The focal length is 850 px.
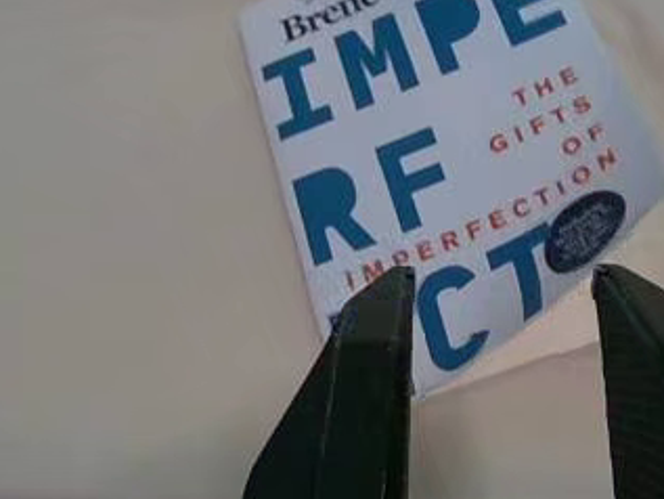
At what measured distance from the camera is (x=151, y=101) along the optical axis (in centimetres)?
38.1

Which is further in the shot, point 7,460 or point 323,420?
point 7,460

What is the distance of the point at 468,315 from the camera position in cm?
29.9

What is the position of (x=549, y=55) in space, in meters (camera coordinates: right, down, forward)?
(0.087, -0.077, 0.325)

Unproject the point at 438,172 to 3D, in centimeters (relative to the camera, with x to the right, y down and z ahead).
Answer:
(4.2, -3.0, 32.4)

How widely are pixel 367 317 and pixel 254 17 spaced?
12.25 inches

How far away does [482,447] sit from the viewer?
0.30 m

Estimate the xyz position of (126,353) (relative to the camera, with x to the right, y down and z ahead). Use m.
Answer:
(-0.079, 0.040, 0.342)

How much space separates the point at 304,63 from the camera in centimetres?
36.3

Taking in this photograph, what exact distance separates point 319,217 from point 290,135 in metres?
0.04

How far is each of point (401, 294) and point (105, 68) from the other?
0.33 m

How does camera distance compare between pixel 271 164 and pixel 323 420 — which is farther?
pixel 271 164

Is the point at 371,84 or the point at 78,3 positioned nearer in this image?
the point at 371,84

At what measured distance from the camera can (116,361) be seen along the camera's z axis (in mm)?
342

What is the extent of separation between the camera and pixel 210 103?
37.5 cm

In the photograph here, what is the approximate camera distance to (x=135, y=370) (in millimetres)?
339

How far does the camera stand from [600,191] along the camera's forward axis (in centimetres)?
28.7

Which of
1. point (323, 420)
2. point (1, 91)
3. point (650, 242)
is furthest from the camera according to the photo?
point (1, 91)

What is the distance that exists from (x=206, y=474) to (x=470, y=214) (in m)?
0.14

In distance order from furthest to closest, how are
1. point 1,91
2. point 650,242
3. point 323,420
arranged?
point 1,91, point 650,242, point 323,420

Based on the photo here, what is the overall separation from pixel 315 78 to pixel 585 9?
0.383 feet

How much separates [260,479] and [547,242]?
0.761ft

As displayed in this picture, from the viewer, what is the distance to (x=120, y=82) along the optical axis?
38.8cm
